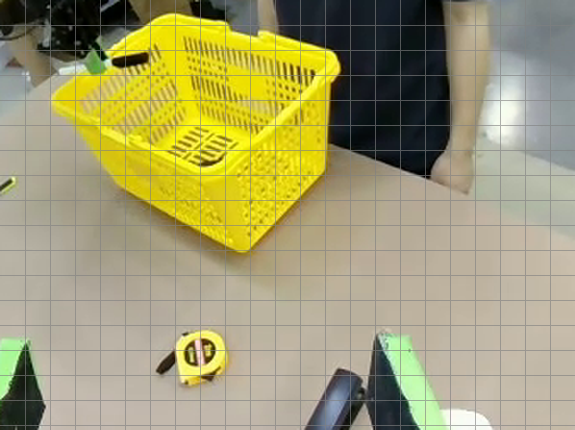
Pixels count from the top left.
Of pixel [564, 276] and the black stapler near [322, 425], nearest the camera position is the black stapler near [322, 425].
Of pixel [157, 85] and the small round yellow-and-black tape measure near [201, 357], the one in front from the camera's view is the small round yellow-and-black tape measure near [201, 357].
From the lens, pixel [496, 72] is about 247.0 centimeters away.
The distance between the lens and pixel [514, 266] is 72.8 centimeters.
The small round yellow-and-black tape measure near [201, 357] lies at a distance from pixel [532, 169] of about 171.4 centimeters.
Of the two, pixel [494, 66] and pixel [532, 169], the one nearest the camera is pixel [532, 169].
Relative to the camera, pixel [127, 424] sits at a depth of 66.6 centimeters.
